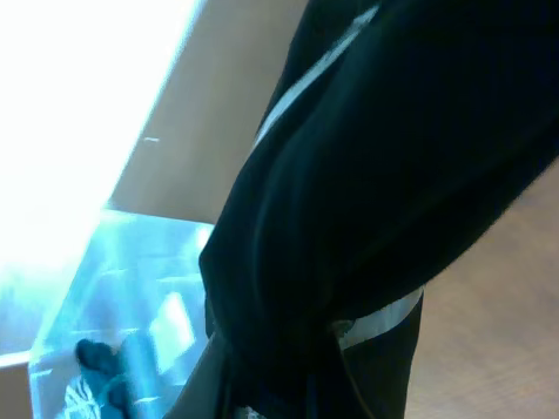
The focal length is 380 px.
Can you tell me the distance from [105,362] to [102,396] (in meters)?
0.04

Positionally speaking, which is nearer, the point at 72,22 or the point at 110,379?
the point at 72,22

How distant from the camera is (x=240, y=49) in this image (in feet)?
1.40

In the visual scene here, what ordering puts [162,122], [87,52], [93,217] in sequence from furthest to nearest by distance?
[93,217] → [162,122] → [87,52]

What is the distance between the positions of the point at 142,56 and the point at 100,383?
0.43 m

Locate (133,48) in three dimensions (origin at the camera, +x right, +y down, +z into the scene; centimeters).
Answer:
(-19.2, -21.1, 48.3)

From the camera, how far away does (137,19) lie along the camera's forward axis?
457 millimetres

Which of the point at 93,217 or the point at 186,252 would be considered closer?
the point at 186,252

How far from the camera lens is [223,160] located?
17.31 inches

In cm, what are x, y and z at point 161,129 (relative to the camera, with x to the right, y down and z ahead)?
(-17.7, -12.0, 55.9)

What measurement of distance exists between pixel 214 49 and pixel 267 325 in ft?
1.49

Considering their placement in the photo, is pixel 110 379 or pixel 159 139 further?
pixel 159 139

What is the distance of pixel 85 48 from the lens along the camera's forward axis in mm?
456

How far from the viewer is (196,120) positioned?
48.7 cm

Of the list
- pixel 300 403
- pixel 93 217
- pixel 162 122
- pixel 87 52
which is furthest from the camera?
pixel 93 217

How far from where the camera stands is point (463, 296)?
0.811ft

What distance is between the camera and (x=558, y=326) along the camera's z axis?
0.21 m

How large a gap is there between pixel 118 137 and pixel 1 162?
6.77 inches

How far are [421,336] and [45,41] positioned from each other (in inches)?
19.65

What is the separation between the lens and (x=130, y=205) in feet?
2.06

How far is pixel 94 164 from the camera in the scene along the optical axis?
0.61m

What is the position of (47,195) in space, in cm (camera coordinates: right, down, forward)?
(-40.0, -2.4, 62.3)

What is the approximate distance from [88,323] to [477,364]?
46.5 centimetres
